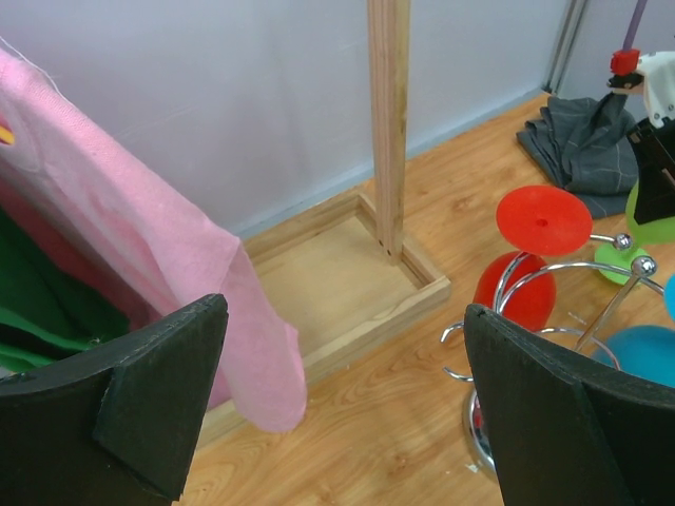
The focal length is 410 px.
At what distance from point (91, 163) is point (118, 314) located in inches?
16.70

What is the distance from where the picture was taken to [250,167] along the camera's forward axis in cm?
66.1

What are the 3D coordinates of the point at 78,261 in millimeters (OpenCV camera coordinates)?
(-320, 6, 491)

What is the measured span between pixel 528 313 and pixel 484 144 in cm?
48.8

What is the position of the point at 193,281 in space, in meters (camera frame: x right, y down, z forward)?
(-0.084, 0.014, 0.229)

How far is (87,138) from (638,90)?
1.537 ft

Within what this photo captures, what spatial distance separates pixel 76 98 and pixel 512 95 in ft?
2.668

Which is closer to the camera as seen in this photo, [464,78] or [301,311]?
[301,311]

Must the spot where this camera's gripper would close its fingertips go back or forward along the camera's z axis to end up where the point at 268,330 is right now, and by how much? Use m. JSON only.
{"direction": "forward", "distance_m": 0.160}

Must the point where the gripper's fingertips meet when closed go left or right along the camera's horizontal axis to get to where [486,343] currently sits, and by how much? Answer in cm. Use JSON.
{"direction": "right", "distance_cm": 4.4}

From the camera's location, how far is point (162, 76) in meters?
0.505

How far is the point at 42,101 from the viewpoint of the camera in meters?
0.173

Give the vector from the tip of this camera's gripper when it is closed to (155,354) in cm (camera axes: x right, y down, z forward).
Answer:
(-4.4, 0.5, -5.3)

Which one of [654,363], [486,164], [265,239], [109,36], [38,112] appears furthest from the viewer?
[486,164]

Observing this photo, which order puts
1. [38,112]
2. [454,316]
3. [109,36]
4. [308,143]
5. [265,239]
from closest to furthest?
[38,112]
[109,36]
[454,316]
[265,239]
[308,143]

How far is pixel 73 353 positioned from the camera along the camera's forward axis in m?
0.336

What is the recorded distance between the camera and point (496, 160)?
2.527ft

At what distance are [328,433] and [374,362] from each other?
11.0 centimetres

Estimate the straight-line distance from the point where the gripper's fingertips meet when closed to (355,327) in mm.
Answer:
444

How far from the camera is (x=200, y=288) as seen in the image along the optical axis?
9.18 inches

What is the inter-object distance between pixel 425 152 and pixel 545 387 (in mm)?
765

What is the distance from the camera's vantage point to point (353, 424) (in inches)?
20.12

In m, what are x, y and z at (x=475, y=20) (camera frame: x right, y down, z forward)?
(0.225, -0.406, 0.701)

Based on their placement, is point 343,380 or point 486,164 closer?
point 343,380

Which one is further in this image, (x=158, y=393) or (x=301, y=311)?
(x=301, y=311)

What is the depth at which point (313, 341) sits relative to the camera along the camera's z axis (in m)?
0.579

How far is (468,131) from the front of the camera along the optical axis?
2.728 ft
